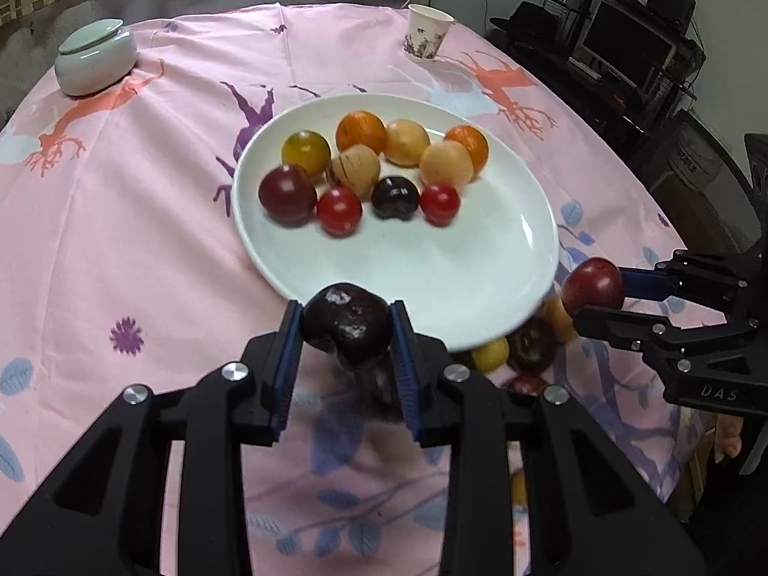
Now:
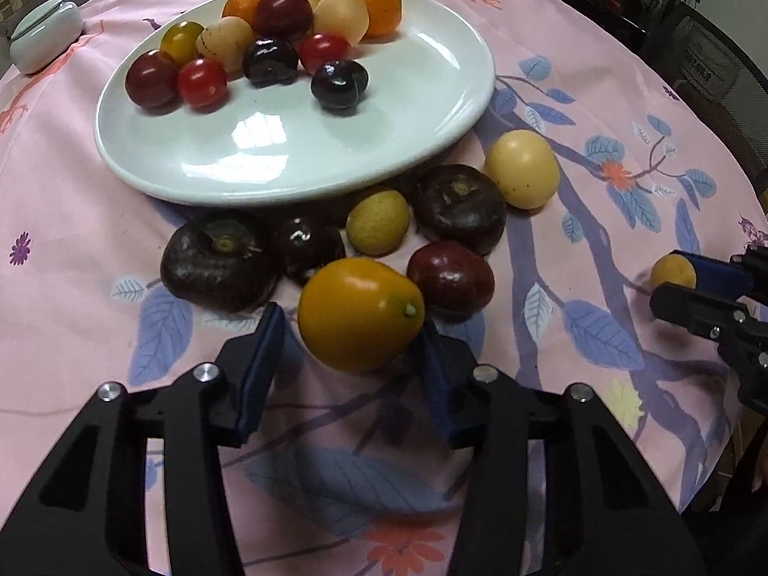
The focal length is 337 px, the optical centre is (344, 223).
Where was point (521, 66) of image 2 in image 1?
[562, 212]
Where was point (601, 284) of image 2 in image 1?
[602, 385]
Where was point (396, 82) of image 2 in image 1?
[484, 230]
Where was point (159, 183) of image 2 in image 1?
hidden
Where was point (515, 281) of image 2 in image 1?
hidden
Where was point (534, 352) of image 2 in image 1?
hidden
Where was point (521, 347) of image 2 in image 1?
hidden
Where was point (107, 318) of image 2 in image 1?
hidden
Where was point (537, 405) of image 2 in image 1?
on the gripper
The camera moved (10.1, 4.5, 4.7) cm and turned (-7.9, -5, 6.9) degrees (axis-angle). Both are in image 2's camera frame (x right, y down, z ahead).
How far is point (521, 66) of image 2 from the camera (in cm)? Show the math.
Same point in image 1: (562, 212)
Lens distortion: too large to triangulate
Estimated depth ≈ 21.4 cm
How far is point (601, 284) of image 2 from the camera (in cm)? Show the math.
Same point in image 1: (602, 385)
Lens distortion: too large to triangulate
Estimated depth ≈ 12.6 cm
